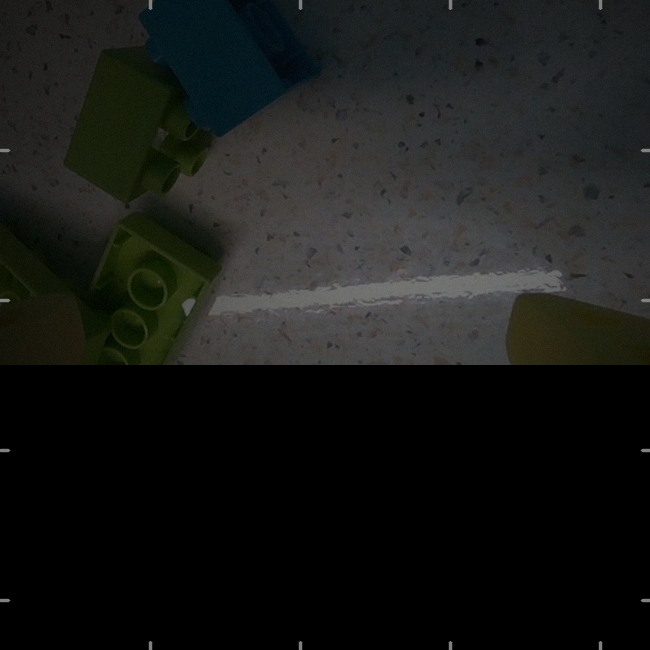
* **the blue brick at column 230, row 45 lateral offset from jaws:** left: 0.013 metres
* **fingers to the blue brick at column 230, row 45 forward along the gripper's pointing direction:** 0.034 metres
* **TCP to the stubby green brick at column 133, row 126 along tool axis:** 0.036 metres
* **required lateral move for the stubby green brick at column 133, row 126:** left
